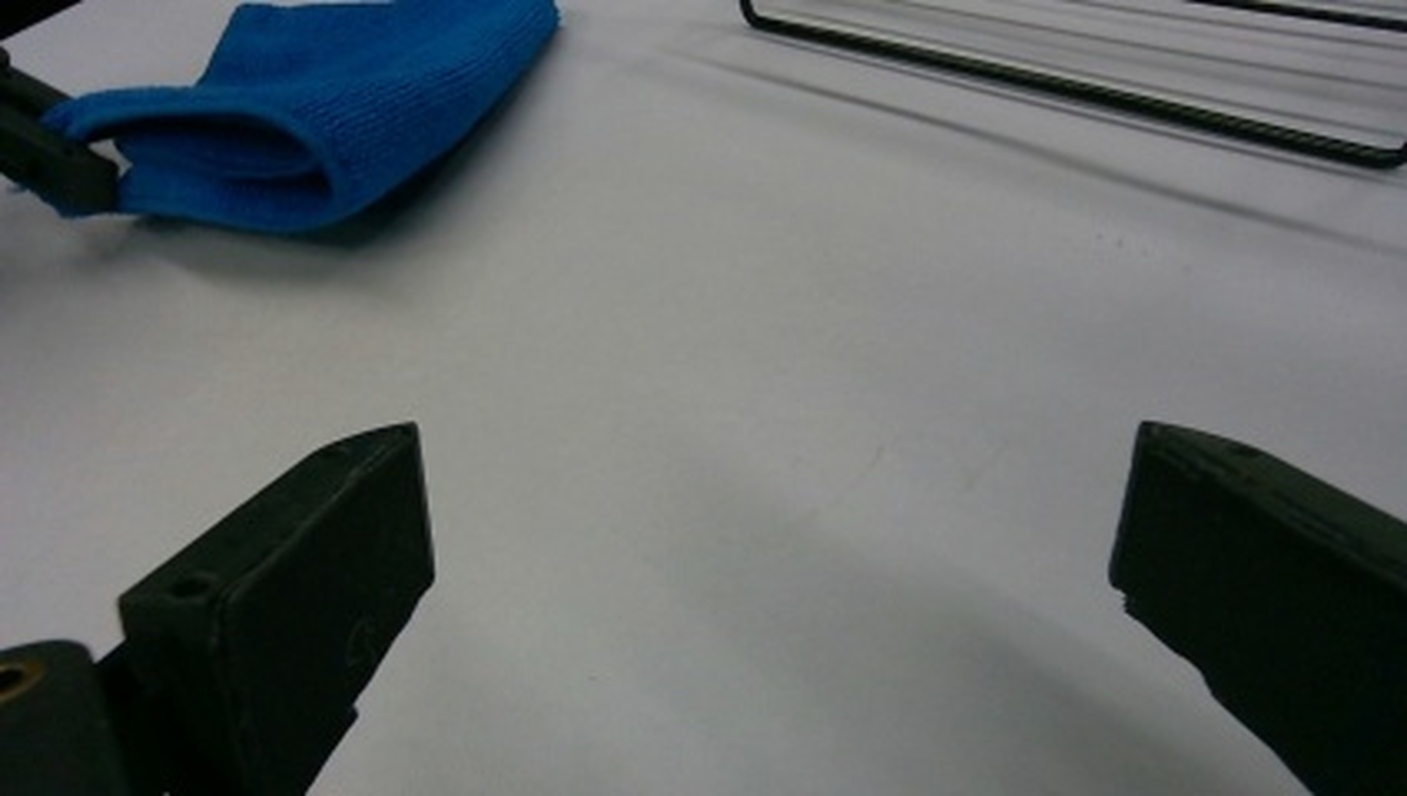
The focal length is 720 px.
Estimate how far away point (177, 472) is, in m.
0.193
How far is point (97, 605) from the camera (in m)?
0.172
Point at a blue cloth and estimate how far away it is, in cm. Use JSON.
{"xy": [336, 101], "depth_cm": 20.9}
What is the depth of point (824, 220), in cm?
19.7
